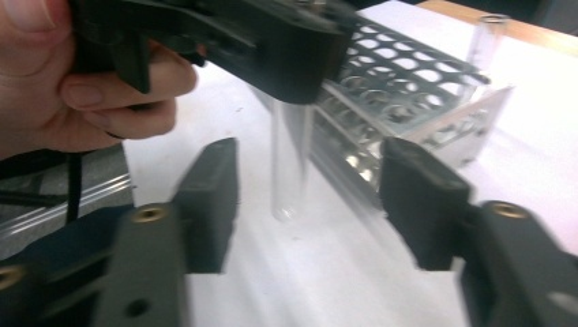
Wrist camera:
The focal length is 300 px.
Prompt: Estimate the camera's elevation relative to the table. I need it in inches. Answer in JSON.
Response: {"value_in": 7.6}

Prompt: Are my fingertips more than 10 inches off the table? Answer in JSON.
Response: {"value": false}

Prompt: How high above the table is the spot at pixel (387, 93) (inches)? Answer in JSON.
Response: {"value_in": 2.9}

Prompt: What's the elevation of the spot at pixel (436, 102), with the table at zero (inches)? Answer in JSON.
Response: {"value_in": 2.9}

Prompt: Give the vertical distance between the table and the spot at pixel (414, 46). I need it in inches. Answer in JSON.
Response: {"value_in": 2.9}

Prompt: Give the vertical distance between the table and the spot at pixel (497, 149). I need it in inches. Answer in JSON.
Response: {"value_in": 0.0}

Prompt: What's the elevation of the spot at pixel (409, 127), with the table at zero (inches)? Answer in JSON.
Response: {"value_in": 2.9}

